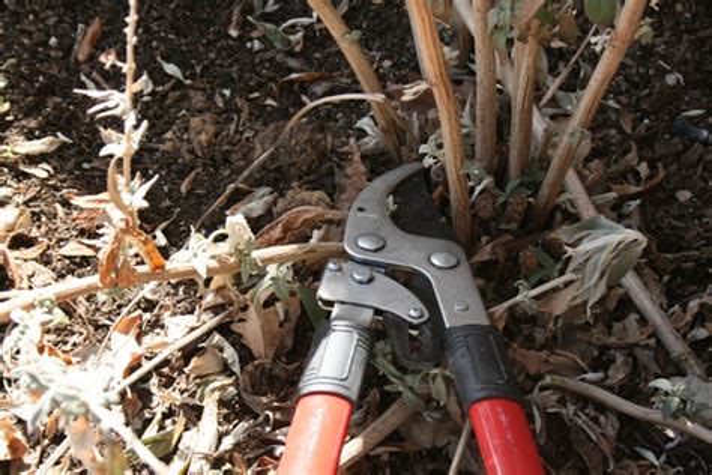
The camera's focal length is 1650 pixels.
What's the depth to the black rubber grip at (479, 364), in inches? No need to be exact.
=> 54 inches
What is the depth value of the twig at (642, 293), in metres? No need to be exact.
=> 1.50 metres
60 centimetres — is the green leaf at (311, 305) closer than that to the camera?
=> no
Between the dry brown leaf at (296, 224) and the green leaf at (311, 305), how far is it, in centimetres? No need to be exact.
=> 8 centimetres
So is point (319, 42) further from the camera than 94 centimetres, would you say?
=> yes
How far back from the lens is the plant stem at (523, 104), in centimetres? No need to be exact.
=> 148 centimetres
